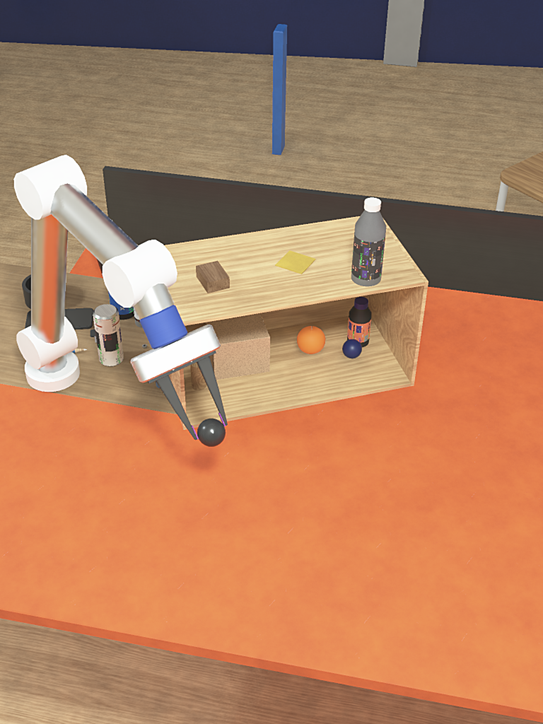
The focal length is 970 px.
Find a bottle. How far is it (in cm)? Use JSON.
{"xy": [368, 245], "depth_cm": 180.7}
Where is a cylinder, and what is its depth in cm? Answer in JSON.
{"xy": [196, 377], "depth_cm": 200.1}
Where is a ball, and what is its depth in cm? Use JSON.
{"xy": [352, 348], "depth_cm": 207.9}
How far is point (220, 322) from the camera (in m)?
2.046
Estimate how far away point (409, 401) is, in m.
2.016
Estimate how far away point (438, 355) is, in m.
2.130
